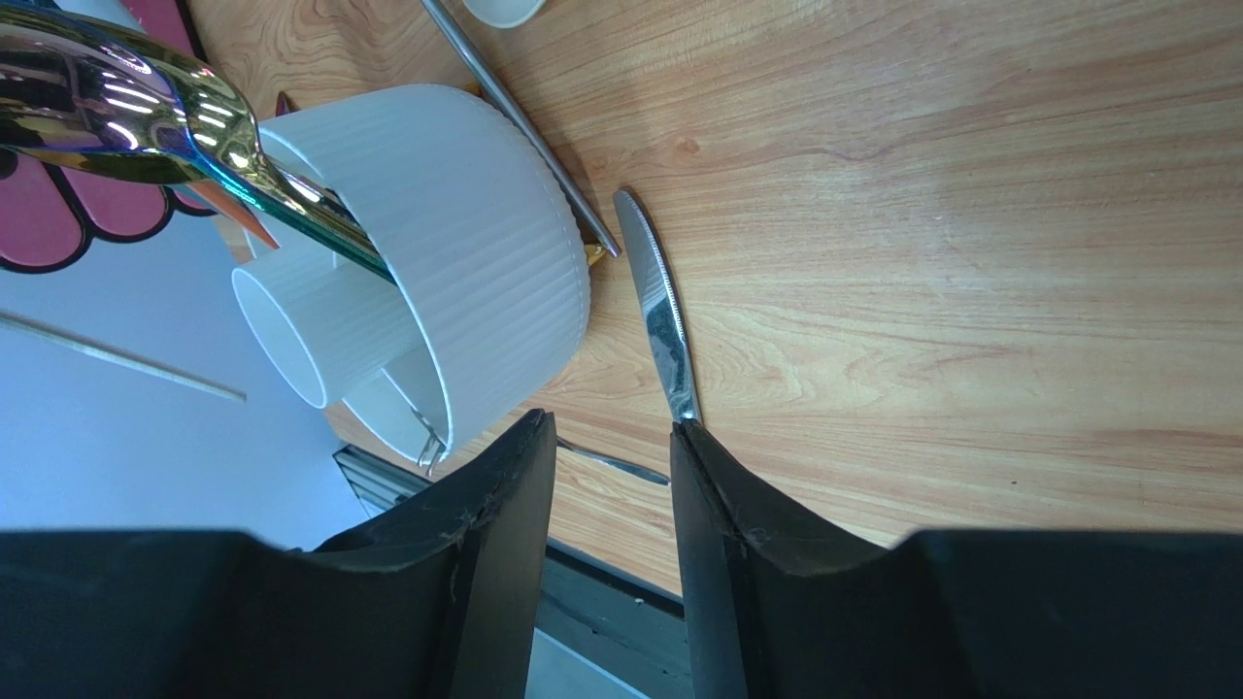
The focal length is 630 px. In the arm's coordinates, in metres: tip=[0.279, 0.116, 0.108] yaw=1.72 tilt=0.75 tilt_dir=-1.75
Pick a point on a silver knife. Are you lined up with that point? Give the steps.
Silver knife: at (654, 282)
Where the gripper would land, going straight down: (808, 262)
Gap right in the image ≈ -0.062 m
Gap up in the image ≈ -0.031 m
Image right, in the arm's axes = (cos(yaw), sin(yaw)) = (cos(1.72), sin(1.72)) = (-0.149, 0.989)
Image up, in the arm's axes = (-sin(yaw), cos(yaw)) = (-0.989, -0.149)
Move = gap right * image right + gap up * image up = -0.062 * (-0.149, 0.989) + (-0.031) * (-0.989, -0.149) = (0.040, -0.057) m
Target = tip + move = (0.279, 0.116) + (0.040, -0.057) = (0.319, 0.059) m
Length of the move = sqrt(0.040^2 + (-0.057)^2) = 0.070 m
Lined up (within 0.02 m)? 0.070 >= 0.02, so no
